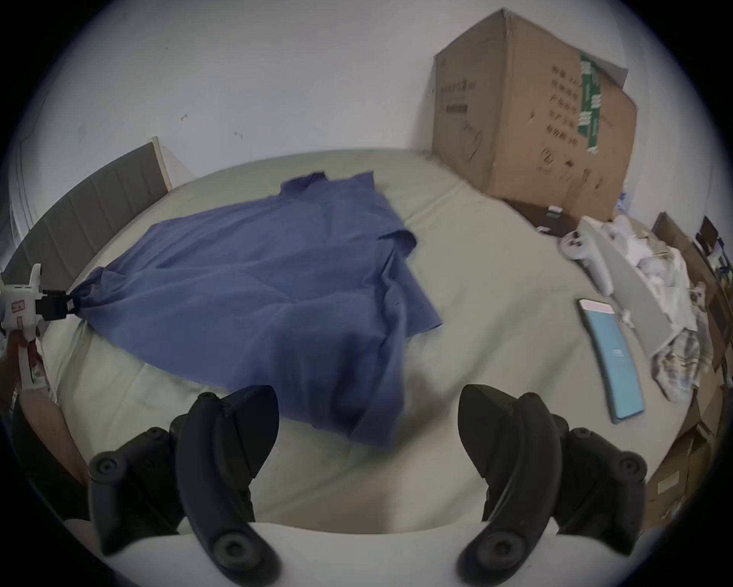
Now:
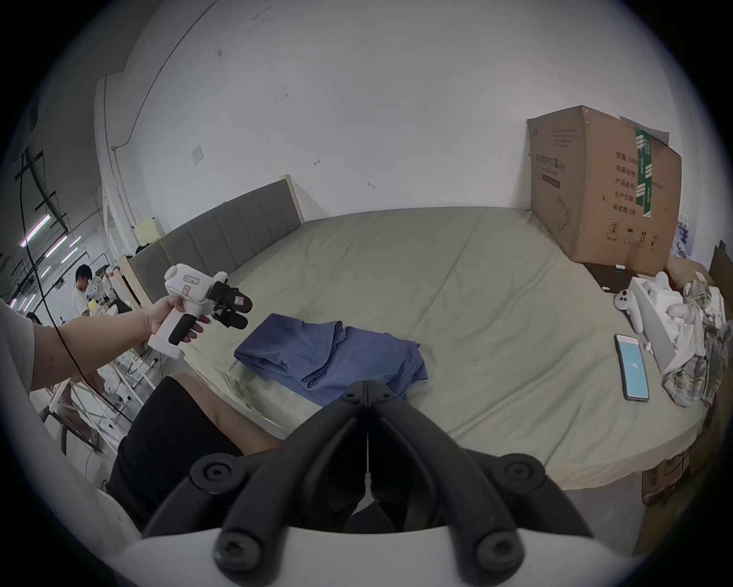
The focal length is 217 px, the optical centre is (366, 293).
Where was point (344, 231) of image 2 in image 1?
[195, 190]
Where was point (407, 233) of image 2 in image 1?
[256, 178]
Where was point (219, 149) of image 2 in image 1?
out of view
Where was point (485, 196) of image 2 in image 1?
[374, 137]
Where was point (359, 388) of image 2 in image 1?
on the gripper
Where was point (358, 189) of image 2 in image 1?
[225, 142]
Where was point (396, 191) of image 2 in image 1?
[267, 138]
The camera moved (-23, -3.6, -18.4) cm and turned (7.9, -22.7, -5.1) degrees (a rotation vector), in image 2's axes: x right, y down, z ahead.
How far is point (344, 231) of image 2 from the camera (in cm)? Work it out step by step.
Same point in image 1: (195, 190)
Lens distortion: too large to triangulate
Estimated depth ≈ 105.8 cm
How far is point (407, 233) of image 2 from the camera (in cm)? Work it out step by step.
Same point in image 1: (256, 178)
Lens distortion: too large to triangulate
Estimated depth ≈ 85.9 cm
